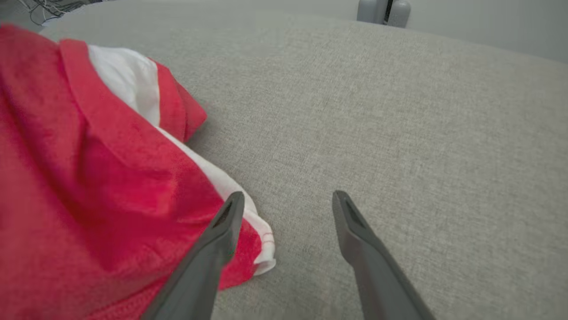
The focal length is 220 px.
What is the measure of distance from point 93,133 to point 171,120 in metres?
0.04

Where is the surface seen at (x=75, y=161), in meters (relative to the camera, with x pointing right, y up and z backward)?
(-0.085, 0.007, -0.087)

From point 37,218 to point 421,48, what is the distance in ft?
0.95

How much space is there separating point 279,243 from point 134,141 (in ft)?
0.29

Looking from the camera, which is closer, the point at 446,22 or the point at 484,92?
the point at 484,92

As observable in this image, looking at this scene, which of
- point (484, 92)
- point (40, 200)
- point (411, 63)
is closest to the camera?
point (40, 200)

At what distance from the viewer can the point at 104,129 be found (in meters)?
0.09

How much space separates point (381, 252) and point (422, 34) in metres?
0.25

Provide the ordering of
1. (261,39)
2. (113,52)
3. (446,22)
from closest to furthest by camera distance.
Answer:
(113,52), (261,39), (446,22)

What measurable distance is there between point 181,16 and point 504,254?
402mm

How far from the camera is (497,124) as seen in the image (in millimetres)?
150

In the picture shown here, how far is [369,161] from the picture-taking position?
146mm

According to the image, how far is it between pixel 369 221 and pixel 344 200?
0.04m

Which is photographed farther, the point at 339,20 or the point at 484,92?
the point at 339,20

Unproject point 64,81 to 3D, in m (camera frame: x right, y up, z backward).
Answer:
(-0.100, 0.044, -0.095)

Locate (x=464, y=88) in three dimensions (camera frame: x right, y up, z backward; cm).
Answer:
(14.4, 7.1, -16.9)

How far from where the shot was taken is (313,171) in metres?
0.15

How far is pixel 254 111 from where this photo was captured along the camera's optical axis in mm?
178

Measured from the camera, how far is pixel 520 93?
16.3cm

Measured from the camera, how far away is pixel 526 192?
126 millimetres

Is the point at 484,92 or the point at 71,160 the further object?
the point at 484,92

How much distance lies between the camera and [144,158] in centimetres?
9.5

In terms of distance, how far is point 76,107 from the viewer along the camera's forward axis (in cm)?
9.2
